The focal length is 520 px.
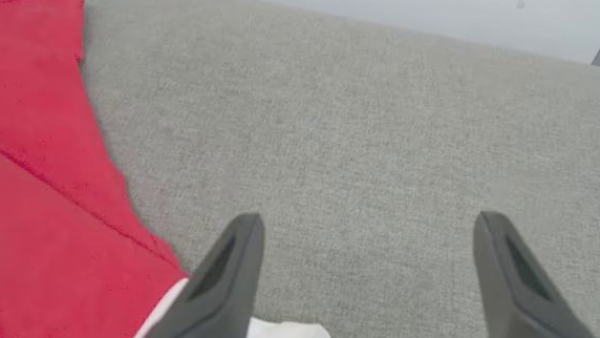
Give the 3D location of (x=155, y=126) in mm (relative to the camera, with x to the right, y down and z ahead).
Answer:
(-84, -25, 315)

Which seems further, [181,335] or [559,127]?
[559,127]

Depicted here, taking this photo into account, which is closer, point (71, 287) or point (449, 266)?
point (71, 287)

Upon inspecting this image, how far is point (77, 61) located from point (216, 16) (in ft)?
0.361

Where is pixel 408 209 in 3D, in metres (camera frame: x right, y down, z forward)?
(0.061, 0.023, 0.288)

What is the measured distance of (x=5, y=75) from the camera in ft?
1.000

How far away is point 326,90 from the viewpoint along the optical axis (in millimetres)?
347

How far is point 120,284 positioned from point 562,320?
0.187 m

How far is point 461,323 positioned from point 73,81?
0.829 ft

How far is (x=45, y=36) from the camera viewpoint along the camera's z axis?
1.096 ft

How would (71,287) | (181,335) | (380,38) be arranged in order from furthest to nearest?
(380,38) > (71,287) > (181,335)

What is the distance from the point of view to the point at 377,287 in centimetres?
26.0

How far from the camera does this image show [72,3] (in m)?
0.361

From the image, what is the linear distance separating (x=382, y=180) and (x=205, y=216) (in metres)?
0.101

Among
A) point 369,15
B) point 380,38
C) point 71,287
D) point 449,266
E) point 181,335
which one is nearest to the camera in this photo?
point 181,335

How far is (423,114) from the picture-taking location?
339 mm

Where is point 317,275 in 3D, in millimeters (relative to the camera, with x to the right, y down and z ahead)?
(9, 53, 262)

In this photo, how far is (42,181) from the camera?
270 millimetres

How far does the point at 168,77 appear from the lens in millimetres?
342

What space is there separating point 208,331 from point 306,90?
0.887 feet

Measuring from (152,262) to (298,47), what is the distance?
202 millimetres

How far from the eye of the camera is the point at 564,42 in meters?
0.550
